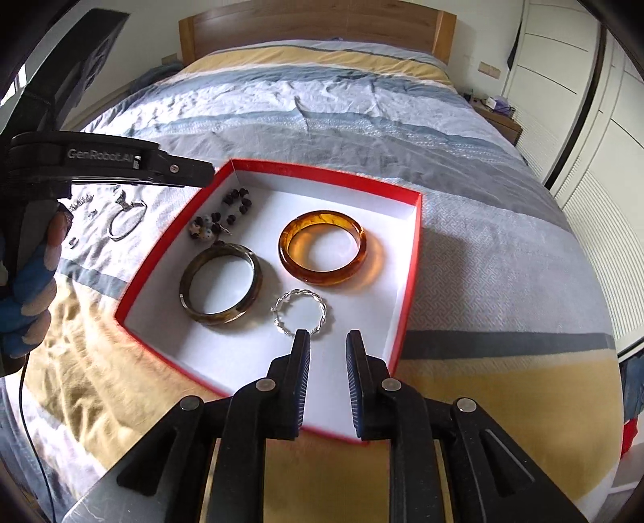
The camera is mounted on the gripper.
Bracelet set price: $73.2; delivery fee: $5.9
Query: camera to the point at x=209, y=250 distance pls
Result: 20.7 cm
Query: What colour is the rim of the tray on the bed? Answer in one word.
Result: Red
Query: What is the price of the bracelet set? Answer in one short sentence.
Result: The bracelet set costs $73.2.
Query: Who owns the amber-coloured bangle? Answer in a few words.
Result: Can't tell from the photo.
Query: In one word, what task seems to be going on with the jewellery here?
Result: Sorting
Query: What depth would a depth sensor at the camera report for the nightstand at pixel x=499, y=117?
Result: 99.0 cm
